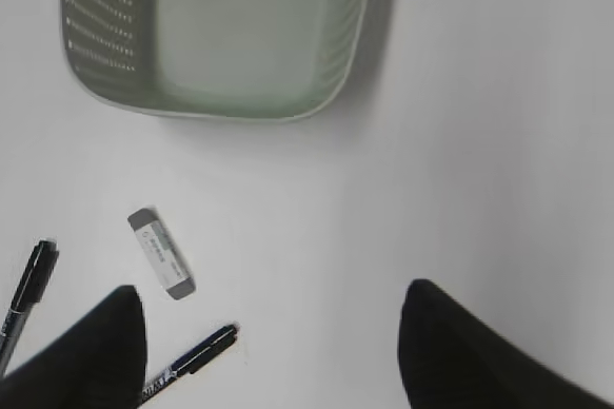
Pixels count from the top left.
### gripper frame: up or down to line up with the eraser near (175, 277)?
Down

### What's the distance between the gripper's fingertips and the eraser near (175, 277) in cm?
About 22.9 cm

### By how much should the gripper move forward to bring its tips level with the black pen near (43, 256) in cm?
About 20.4 cm

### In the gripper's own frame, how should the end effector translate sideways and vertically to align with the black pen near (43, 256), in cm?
14.7 cm to the left, 9.2 cm down

